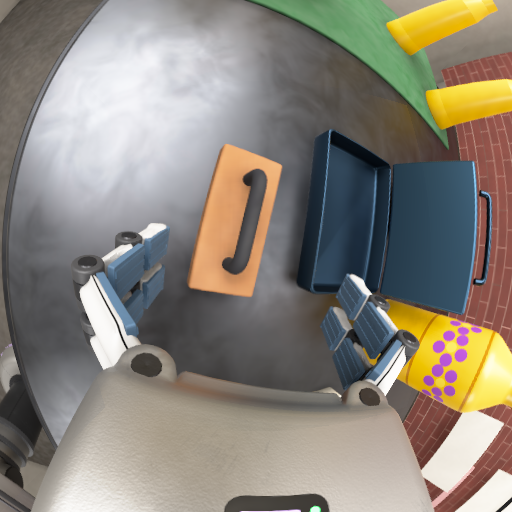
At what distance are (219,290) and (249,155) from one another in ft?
0.402

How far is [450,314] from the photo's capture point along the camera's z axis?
913mm

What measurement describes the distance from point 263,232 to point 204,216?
55mm

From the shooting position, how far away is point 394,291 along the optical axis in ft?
0.784

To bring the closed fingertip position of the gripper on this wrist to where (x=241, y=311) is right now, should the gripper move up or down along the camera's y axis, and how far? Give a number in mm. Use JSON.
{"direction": "down", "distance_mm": 39}

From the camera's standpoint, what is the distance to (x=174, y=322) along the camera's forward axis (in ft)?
0.637

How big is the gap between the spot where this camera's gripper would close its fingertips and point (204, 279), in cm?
5.4

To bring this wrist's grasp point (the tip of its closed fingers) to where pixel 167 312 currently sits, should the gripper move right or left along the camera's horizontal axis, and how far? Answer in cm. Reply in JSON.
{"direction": "left", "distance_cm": 8.0}

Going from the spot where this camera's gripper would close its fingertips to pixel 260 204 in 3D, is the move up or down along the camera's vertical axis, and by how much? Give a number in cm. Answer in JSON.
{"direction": "up", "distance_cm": 5.5}

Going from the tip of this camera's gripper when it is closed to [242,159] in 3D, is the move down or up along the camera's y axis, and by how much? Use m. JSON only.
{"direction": "up", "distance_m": 0.102}

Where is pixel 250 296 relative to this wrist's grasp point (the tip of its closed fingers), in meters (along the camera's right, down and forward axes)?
(-0.003, 0.020, 0.056)

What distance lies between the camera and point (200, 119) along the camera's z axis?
0.591 feet

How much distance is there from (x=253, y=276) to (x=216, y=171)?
0.098m

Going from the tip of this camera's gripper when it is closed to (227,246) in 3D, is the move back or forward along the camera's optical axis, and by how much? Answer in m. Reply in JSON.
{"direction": "forward", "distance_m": 0.040}

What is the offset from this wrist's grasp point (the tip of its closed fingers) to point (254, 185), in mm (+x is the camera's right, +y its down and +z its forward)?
(1, -69, 10)

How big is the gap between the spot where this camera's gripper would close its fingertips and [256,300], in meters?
0.083

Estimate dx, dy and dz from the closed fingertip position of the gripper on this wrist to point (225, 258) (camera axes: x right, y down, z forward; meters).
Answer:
(-0.023, -0.015, 0.040)

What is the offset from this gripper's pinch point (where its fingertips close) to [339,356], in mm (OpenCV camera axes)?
(54, 45, -26)

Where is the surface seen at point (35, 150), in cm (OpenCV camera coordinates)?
(-20.6, -9.9, 11.7)

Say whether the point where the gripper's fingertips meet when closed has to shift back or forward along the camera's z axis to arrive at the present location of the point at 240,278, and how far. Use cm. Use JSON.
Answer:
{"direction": "forward", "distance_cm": 4.9}
